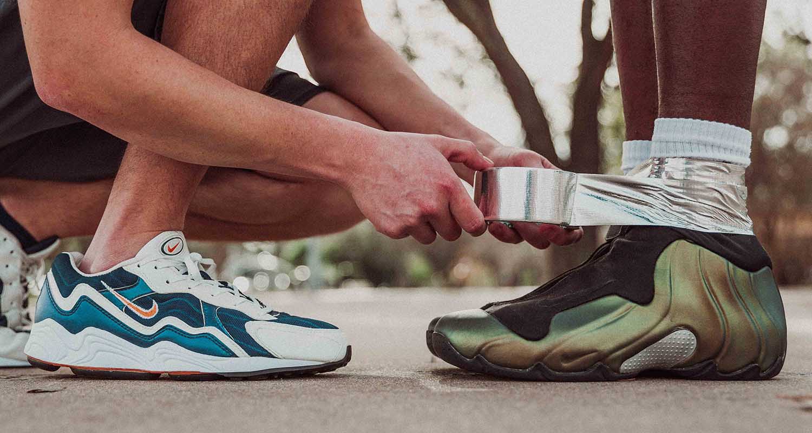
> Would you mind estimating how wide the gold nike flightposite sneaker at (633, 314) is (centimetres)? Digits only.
12.8
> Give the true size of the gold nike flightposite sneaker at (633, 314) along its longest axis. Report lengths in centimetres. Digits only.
31.2
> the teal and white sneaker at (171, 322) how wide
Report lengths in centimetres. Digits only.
13.2
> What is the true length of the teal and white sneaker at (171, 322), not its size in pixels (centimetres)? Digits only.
28.4
